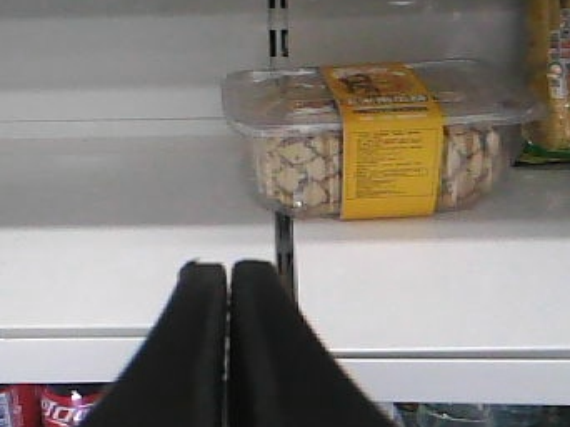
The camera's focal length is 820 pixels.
The yellow label near column 390, row 115: how wide? A rough figure will do. Tell me briefly. It measures about 0.07 m.
What's the z-distance of the yellow label near column 390, row 115 from the camera? A rough figure will do. Tell me briefly. Approximately 0.60 m.
